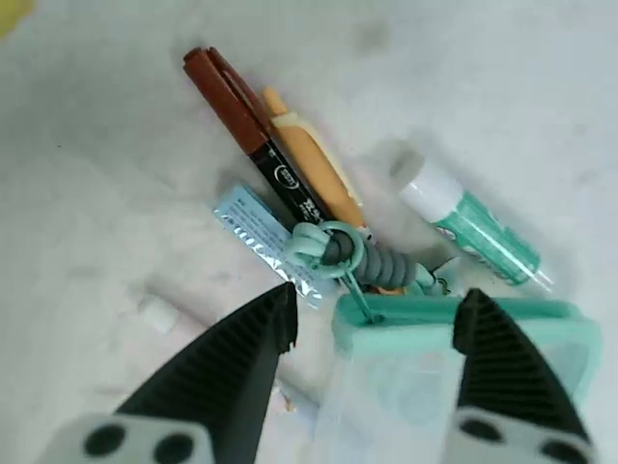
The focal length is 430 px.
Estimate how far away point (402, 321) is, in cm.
16.9
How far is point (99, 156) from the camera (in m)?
0.172
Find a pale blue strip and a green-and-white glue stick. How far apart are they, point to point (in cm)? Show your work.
Pale blue strip: at (262, 243), depth: about 17.4 cm
Green-and-white glue stick: at (472, 233), depth: about 18.5 cm
Offset in the image plane: about 8.8 cm
Depth offset = 18.5 - 17.4 = 1.1 cm
Straight-line distance = sqrt(offset in the image plane^2 + depth offset^2) = sqrt(8.8^2 + 1.1^2) = 8.9 cm
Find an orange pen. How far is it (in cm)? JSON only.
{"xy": [310, 164], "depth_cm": 17.6}
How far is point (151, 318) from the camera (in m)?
0.184
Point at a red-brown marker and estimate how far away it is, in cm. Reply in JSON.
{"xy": [241, 122], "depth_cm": 16.7}
